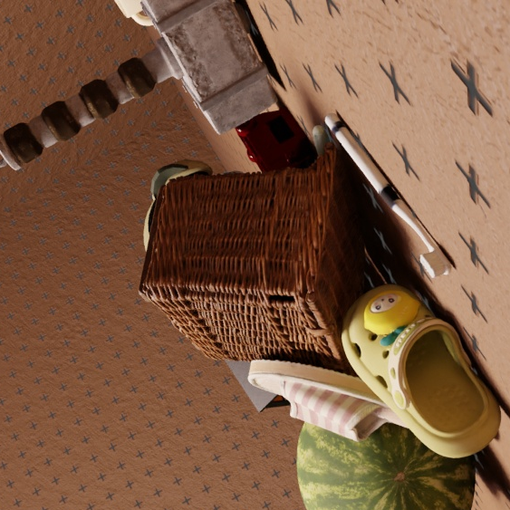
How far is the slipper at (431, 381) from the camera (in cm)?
73.4
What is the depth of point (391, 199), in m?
0.639
